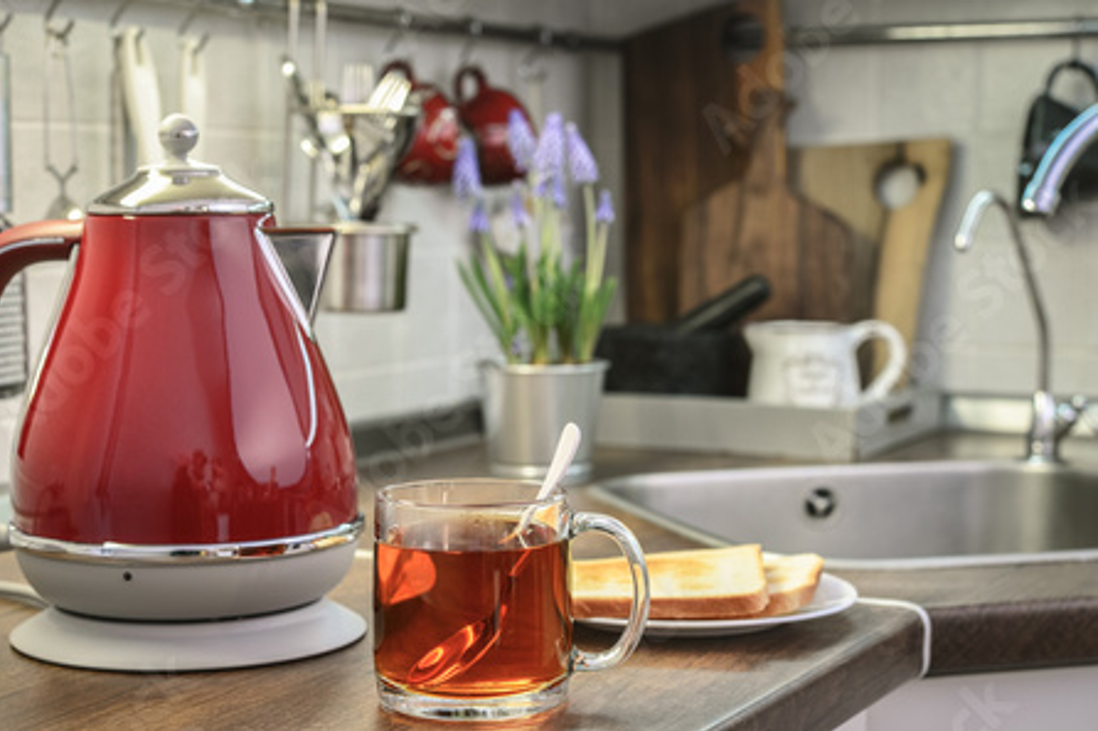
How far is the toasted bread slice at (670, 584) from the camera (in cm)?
103.0
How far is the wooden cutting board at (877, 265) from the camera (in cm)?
205.7
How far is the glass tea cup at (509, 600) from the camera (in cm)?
86.1
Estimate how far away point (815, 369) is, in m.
1.889
